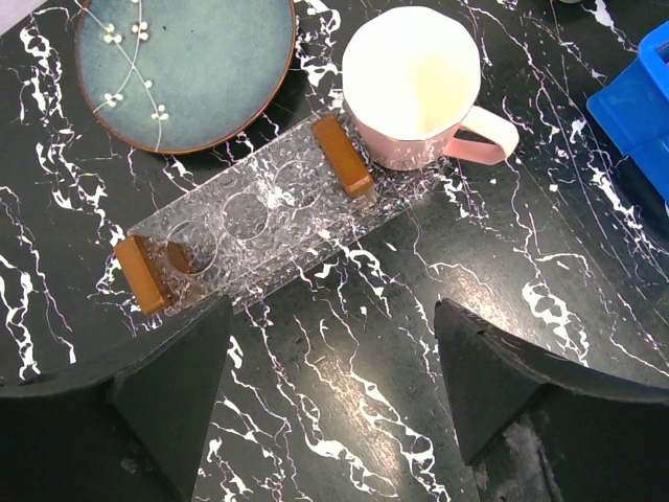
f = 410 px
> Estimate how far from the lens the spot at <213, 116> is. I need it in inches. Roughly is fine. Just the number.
15
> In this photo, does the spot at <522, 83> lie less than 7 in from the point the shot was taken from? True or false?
false
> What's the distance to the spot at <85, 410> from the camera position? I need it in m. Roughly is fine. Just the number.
0.06
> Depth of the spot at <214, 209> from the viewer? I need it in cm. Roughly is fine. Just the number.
30
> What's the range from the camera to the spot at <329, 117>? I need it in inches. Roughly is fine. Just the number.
11
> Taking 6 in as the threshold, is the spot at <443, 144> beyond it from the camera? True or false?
true
